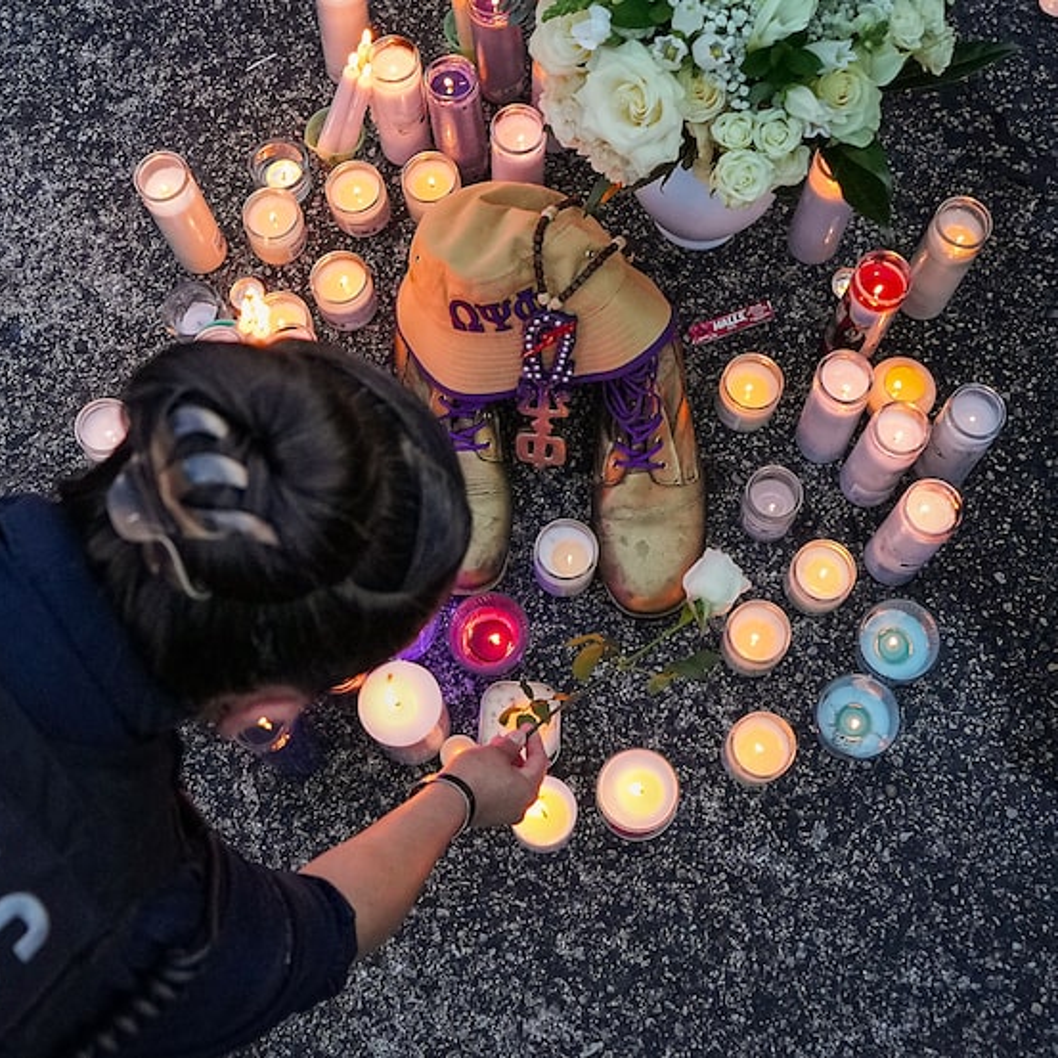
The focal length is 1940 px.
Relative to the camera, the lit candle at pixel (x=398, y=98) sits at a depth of 1.8 metres.
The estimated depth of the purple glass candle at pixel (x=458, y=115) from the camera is 1.8 metres.
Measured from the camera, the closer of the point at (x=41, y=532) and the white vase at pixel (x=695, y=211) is the point at (x=41, y=532).
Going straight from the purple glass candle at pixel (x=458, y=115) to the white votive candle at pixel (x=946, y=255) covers 0.5 metres.
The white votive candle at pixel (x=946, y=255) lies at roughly 1.7 metres from the camera.
